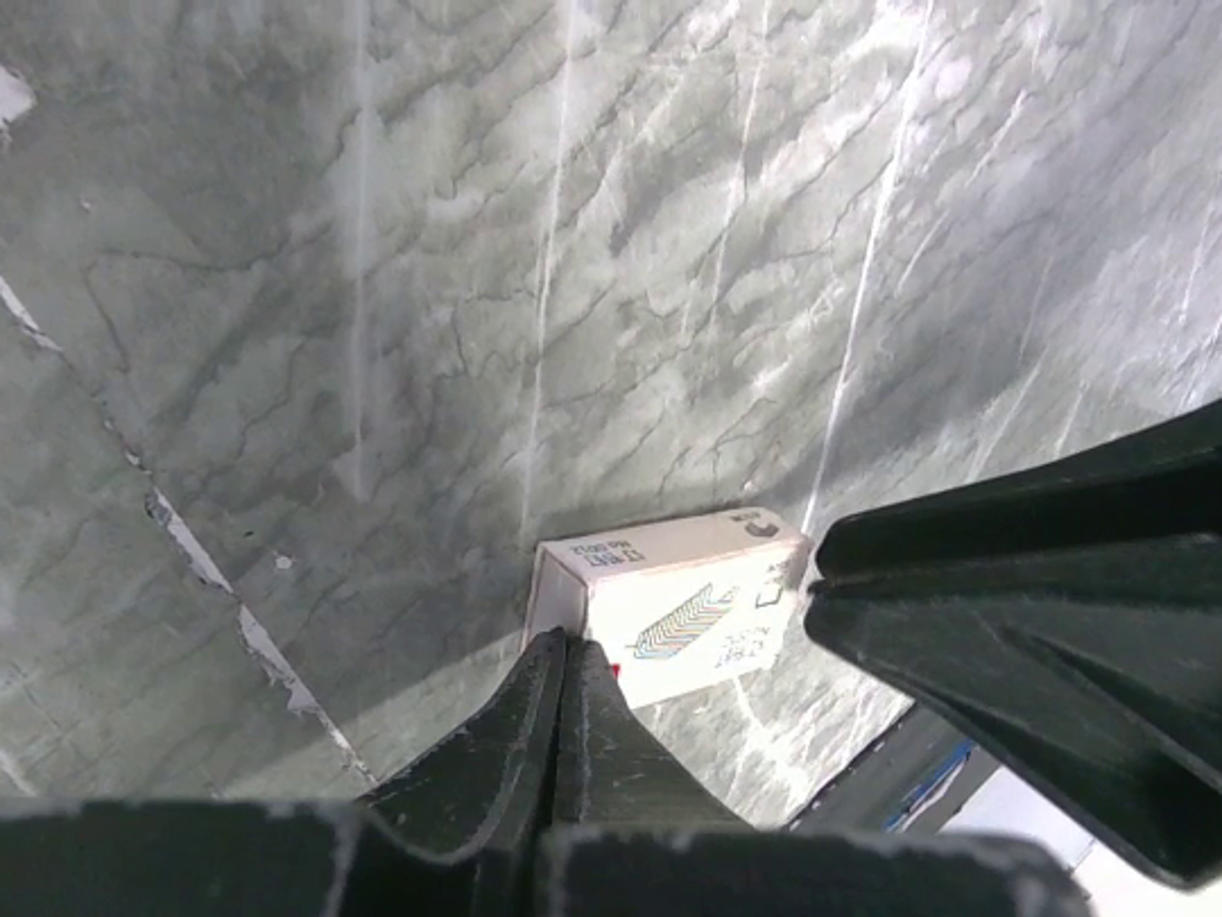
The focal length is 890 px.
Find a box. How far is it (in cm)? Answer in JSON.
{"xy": [686, 601], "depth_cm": 15.8}
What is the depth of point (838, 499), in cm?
20.8
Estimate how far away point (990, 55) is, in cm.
16.4
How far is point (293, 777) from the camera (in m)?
0.142
